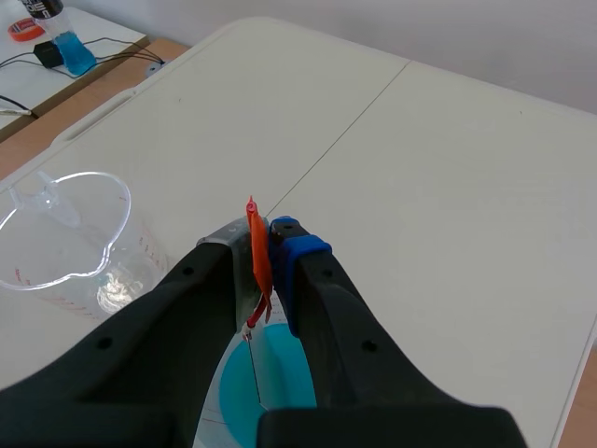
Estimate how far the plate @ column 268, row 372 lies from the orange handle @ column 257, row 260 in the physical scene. 15.3 centimetres
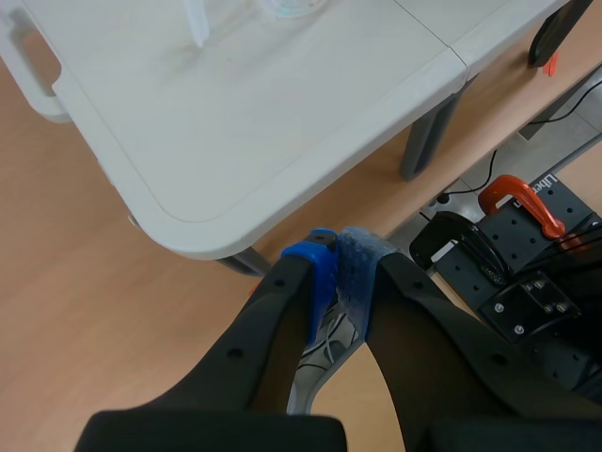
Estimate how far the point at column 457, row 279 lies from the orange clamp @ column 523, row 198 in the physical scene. 12.6 centimetres
